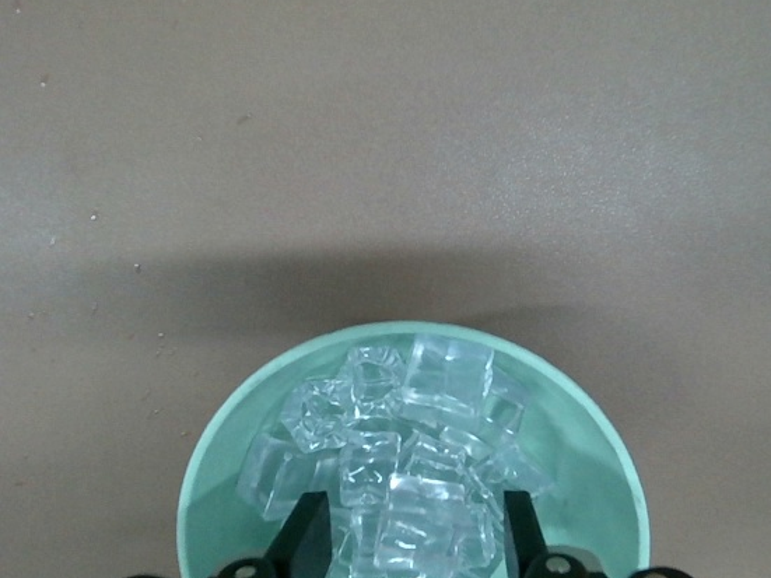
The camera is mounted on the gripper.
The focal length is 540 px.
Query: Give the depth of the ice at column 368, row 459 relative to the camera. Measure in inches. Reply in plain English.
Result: Looks like 7.4 in.
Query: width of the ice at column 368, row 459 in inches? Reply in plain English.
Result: Around 0.7 in, I'd say.
